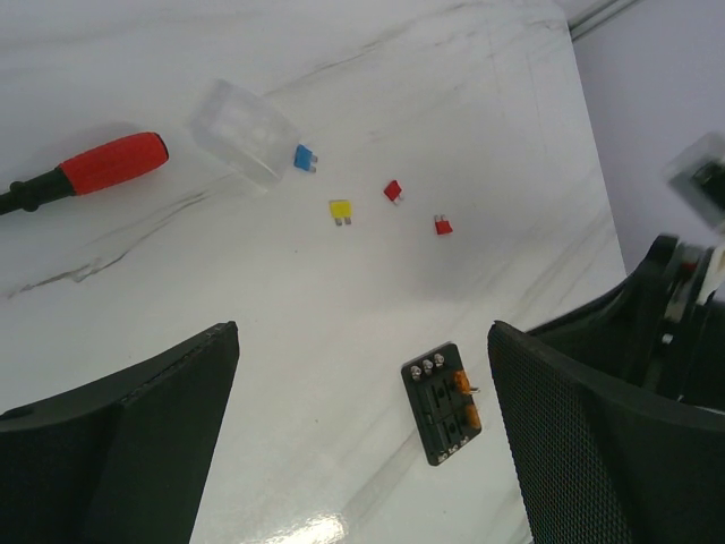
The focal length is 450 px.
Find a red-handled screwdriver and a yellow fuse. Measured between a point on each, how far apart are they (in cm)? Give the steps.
Red-handled screwdriver: at (121, 159), depth ≈ 24.8 cm
Yellow fuse: at (341, 209), depth ≈ 36.3 cm
Offset in the image plane ≈ 11.9 cm
Depth offset = 36.3 − 24.8 = 11.5 cm
Distance = √(offset in the image plane² + depth offset²) = √(11.9² + 11.5²) = 16.5 cm
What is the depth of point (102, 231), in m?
0.25
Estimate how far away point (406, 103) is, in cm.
44.2
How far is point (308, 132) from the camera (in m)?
0.36
